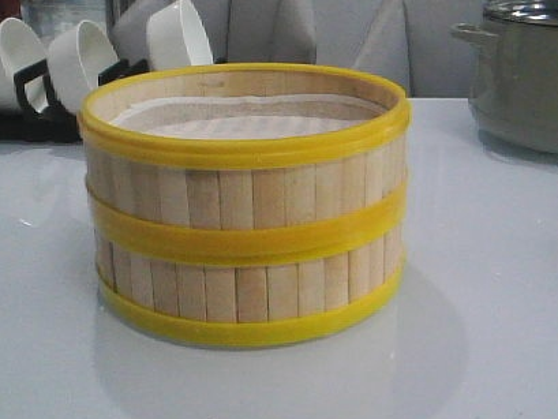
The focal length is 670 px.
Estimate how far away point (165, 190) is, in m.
0.37
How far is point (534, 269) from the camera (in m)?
0.49
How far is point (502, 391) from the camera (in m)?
0.37
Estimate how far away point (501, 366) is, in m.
0.39
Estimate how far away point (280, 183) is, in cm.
36.4
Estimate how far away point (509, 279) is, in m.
0.48
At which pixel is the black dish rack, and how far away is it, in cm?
(19, 119), 78.7 cm
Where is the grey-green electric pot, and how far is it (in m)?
(543, 92), 0.665 m
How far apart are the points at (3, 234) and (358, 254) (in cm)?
32.1
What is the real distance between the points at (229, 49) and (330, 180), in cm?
128.0
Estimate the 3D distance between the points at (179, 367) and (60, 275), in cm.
15.6
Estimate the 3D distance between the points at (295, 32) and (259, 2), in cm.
15.2
